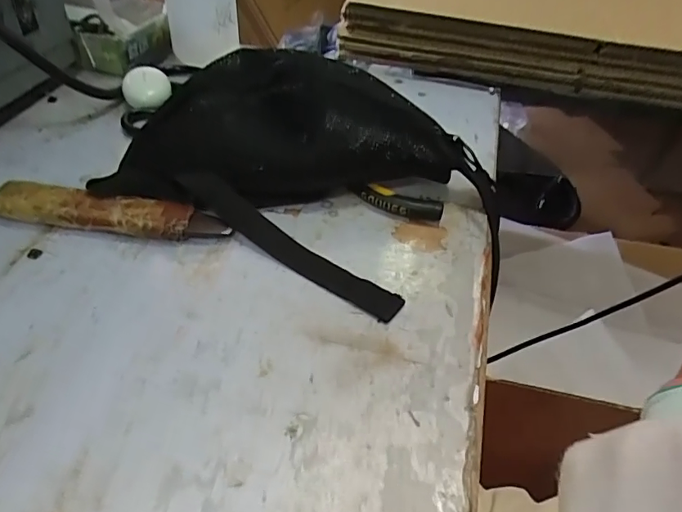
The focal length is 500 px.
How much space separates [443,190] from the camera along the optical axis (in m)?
0.446

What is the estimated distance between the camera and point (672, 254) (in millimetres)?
790

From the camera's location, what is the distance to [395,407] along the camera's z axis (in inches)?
11.54

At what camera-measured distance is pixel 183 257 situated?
374 mm

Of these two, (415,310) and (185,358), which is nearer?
(185,358)

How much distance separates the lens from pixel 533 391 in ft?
1.989

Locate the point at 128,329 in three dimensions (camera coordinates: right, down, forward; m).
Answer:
(-0.137, 0.047, 0.322)

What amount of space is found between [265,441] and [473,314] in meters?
0.165

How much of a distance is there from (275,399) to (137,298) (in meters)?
0.124

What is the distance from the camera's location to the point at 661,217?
108.9cm

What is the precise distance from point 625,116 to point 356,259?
909mm

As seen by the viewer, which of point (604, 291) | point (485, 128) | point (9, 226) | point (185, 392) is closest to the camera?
point (185, 392)

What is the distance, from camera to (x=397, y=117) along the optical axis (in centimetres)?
41.9

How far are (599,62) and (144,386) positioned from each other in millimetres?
575

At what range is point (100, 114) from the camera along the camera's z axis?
52.5 centimetres

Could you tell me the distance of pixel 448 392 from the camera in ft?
0.994

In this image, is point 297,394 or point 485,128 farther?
point 485,128

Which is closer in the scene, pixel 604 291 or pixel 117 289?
pixel 117 289

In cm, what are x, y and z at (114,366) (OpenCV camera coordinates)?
(-13.7, 6.6, 30.1)

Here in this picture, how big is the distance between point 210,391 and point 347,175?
0.207m

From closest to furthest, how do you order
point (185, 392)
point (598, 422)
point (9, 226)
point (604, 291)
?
1. point (185, 392)
2. point (9, 226)
3. point (598, 422)
4. point (604, 291)

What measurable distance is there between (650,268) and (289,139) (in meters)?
0.683

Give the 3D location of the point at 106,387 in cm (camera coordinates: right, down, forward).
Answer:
(-13.7, 7.6, 29.0)
